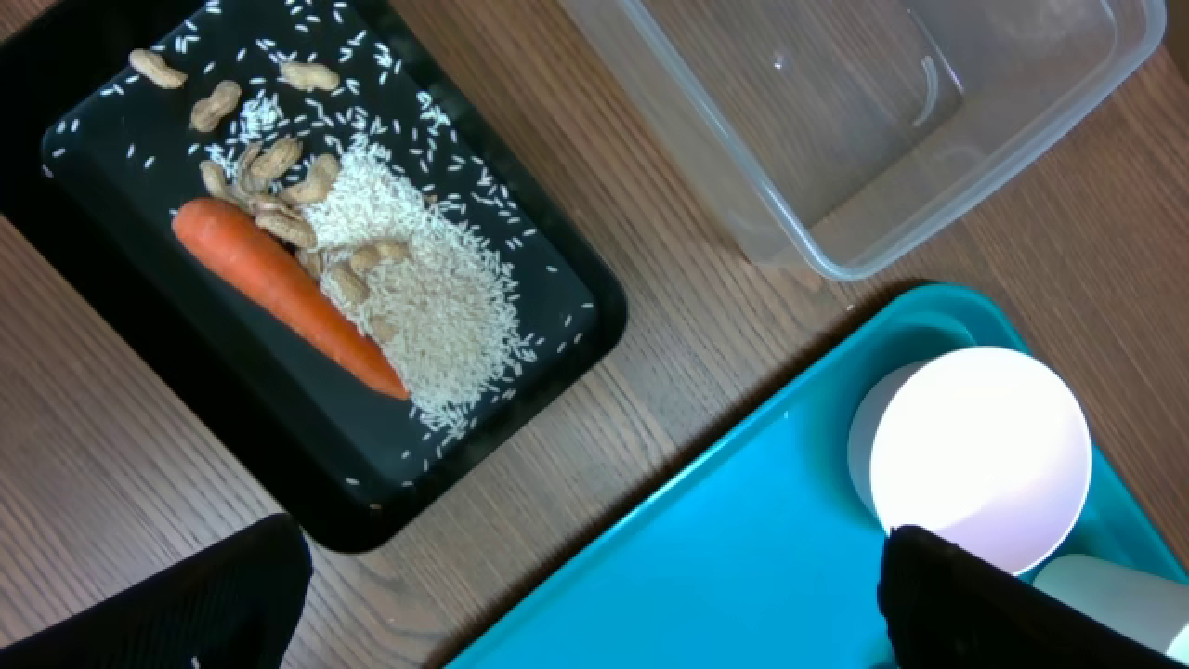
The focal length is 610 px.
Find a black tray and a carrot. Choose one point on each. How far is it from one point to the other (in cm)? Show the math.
Black tray: pixel (151, 290), depth ≈ 29.9 cm
Carrot: pixel (233, 248), depth ≈ 28.0 cm
Gap in the image plane ≈ 5.6 cm
Depth gap = 29.9 - 28.0 = 1.9 cm
Total distance = √(gap in the image plane² + depth gap²) = √(5.6² + 1.9²) = 5.9 cm
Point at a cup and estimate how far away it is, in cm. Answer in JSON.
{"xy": [968, 448], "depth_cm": 33.2}
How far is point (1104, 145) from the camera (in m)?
0.351
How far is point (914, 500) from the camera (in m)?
0.334
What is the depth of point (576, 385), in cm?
32.7
